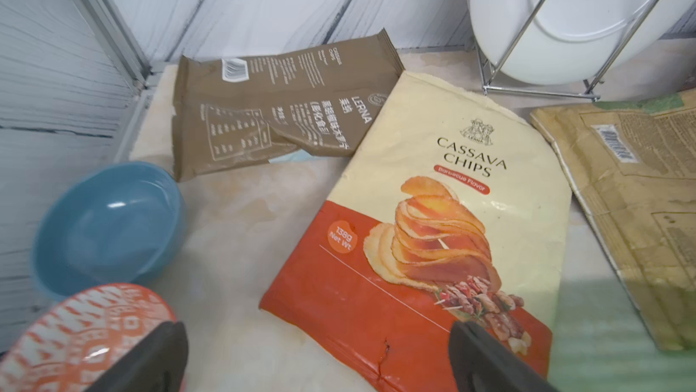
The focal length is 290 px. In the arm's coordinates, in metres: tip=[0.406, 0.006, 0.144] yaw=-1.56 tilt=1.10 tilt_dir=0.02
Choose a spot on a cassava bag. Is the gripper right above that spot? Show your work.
Cassava bag: pixel (443, 206)
Spot straight below the gripper: (313, 361)
Offset right in the picture ≈ 0.111 m
Offset up in the picture ≈ 0.101 m
Picture right, in the arm's axes = (cos(yaw), sin(yaw)) = (cos(-1.56), sin(-1.56)) = (0.011, -1.000)
Picture up, in the arm's axes = (-sin(yaw), cos(yaw)) = (1.000, 0.011)
Move = offset right × picture right + offset up × picture up = 0.111 × (0.011, -1.000) + 0.101 × (1.000, 0.011) = (0.102, -0.110) m
Target = tip + move = (0.406, 0.006) + (0.102, -0.110) = (0.508, -0.104) m
Distance to move = √(0.102² + (-0.110)²) = 0.150 m
Lined up (within 0.02 m)? 0.150 ≥ 0.02, so no
